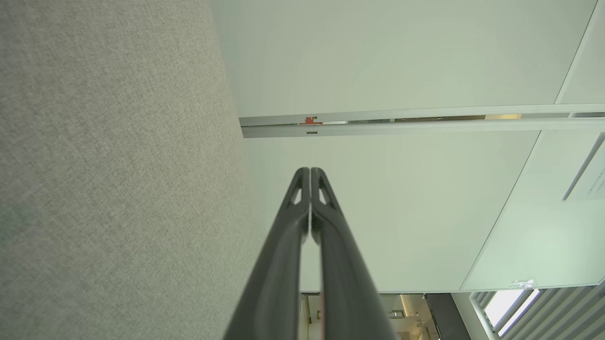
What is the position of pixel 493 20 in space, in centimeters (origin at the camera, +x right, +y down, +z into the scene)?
(48.9, -36.0, 56.4)

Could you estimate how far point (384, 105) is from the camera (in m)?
0.693

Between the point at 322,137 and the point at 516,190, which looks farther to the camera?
the point at 516,190

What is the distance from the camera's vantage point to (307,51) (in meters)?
0.627

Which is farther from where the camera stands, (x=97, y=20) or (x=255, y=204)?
(x=255, y=204)

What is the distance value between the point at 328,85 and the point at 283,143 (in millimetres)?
243

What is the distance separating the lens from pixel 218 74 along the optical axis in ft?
1.087

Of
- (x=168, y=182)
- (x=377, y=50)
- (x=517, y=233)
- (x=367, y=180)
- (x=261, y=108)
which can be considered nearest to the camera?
(x=168, y=182)

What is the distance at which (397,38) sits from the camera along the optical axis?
1.960 feet

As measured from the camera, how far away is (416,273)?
113.9 centimetres

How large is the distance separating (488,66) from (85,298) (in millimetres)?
893

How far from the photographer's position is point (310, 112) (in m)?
0.720

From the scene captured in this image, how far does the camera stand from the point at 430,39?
59.6 cm

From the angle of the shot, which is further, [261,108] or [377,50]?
[261,108]

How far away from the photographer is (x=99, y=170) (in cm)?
14.7

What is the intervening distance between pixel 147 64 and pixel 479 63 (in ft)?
2.563

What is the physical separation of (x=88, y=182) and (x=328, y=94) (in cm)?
62.4

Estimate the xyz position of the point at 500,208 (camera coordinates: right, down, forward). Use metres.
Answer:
(0.808, 0.194, 0.909)

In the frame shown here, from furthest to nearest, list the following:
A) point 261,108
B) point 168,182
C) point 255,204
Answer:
point 261,108 > point 255,204 > point 168,182

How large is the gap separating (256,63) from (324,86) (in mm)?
205

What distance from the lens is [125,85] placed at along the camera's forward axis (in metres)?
0.169

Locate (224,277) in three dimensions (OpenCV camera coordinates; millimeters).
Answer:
(-109, 164, 316)

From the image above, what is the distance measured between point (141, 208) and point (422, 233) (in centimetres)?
107.4
